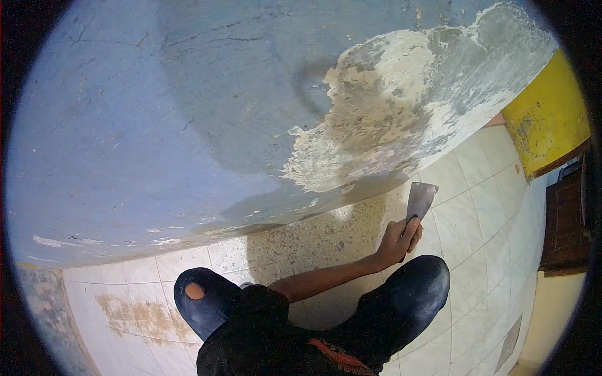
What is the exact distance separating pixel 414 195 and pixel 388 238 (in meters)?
0.102

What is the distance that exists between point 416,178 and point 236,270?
823 millimetres

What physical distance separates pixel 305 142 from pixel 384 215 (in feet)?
2.036

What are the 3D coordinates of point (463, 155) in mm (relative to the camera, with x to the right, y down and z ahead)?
(877, -200, 767)

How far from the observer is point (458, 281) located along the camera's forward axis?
0.603m

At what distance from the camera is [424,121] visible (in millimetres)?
179

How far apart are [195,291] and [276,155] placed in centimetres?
25.8

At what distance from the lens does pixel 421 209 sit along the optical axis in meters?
0.296

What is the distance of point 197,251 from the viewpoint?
0.670m

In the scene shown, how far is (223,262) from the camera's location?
65.8 cm

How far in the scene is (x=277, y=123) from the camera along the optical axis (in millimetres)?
130

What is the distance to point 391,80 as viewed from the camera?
0.347 feet

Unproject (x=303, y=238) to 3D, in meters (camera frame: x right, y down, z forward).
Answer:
(0.006, 0.166, 0.673)

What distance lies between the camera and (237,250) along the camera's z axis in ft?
2.184

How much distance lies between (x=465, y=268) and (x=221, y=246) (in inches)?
43.42

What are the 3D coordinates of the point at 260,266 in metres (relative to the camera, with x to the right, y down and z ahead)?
(-0.149, 0.270, 0.649)

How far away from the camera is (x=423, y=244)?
0.667m
